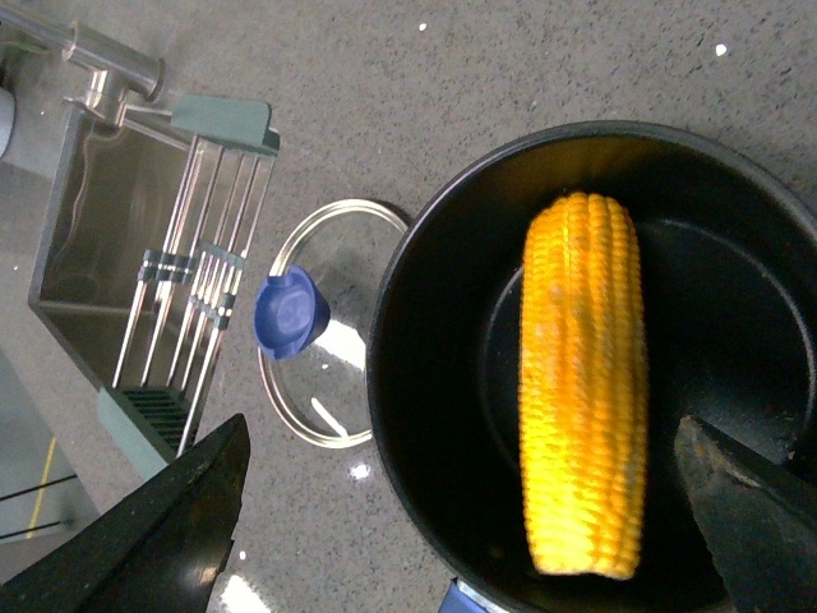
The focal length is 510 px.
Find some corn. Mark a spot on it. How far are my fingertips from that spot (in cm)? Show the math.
Where the fingertips would meet: pixel (449, 426), depth ≈ 10.0 cm
Corn: pixel (582, 360), depth ≈ 19.9 cm
Ahead = object depth - fingertip depth = 19.9 - 10.0 = 9.9 cm
Right of the fingertips ≈ 6.0 cm
Down from the fingertips ≈ -0.4 cm
Distance = sqrt(ahead^2 + right^2 + down^2) = sqrt(9.9^2 + 6.0^2 + (-0.4)^2) = 11.6 cm
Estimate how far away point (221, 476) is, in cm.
8.6
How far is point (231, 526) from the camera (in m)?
0.092
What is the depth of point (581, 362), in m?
0.199
